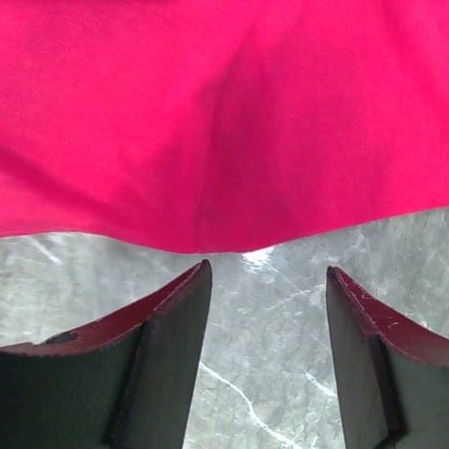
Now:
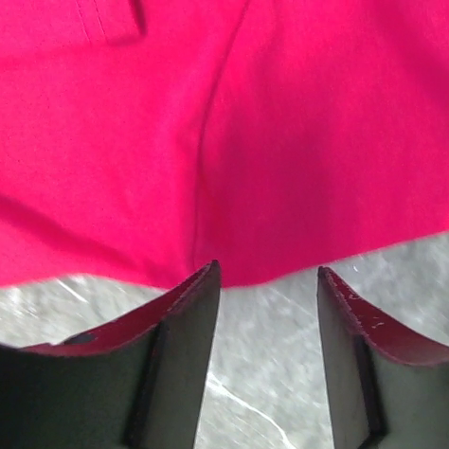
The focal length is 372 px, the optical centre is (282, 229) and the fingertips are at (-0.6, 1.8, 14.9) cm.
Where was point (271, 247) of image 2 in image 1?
[267, 216]
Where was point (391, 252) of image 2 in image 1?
[368, 227]
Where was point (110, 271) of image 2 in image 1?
[105, 227]
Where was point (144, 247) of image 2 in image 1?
[144, 205]
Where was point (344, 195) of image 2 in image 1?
[336, 173]
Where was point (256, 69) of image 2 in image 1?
[276, 47]
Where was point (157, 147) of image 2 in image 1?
[171, 106]
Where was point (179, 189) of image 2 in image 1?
[189, 151]
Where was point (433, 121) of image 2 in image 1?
[416, 115]
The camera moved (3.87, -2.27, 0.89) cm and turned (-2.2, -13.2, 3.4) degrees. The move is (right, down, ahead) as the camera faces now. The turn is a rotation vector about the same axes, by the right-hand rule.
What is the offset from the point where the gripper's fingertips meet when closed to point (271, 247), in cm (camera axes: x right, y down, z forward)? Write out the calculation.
Same point in image 1: (267, 216)
Lens distortion: small
Corrected for the turn = (267, 216) rotated by (2.2, 13.2, -3.4) degrees = (352, 200)
Parallax in x = 352 − 271 = 81 px
Pixels from centre = 352 − 282 = 70 px
Depth = (focal length × move right − pixels from centre × move ahead) / parallax = (372 × 3.87 − 70 × 0.89) / 81 = (1439.64 − 62.3) / 81 = 1377.34 / 81 = 17.0 cm
Right of the camera = (x − centre x) × depth / focal length = (271 − 282) × 17.0 / 372 = -0.5 cm
Down from the camera = (y − centre y) × depth / focal length = (247 − 229) × 17.0 / 372 = 0.8 cm
Offset = (right, down, depth) − fingertips = (-0.5, 0.8, 17.0) − (-0.6, 1.8, 14.9) = (0.1, -1.0, 2.1) cm
Between the fingers? no
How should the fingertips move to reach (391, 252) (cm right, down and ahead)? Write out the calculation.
Same point in image 1: (368, 227)
Lens distortion: small
Corrected for the turn = (368, 227) rotated by (2.2, 13.2, -3.4) degrees = (465, 204)
Parallax in x = 465 − 391 = 74 px
Pixels from centre = 465 − 282 = 183 px
Depth = (focal length × move right − pixels from centre × move ahead) / parallax = (372 × 3.87 − 183 × 0.89) / 74 = (1439.64 − 162.87) / 74 = 1276.77 / 74 = 17.3 cm
Right of the camera = (x − centre x) × depth / focal length = (391 − 282) × 17.3 / 372 = 5.1 cm
Down from the camera = (y − centre y) × depth / focal length = (252 − 229) × 17.3 / 372 = 1.1 cm
Offset = (right, down, depth) − fingertips = (5.1, 1.1, 17.3) − (-0.6, 1.8, 14.9) = (5.7, -0.7, 2.4) cm
Between the fingers? no
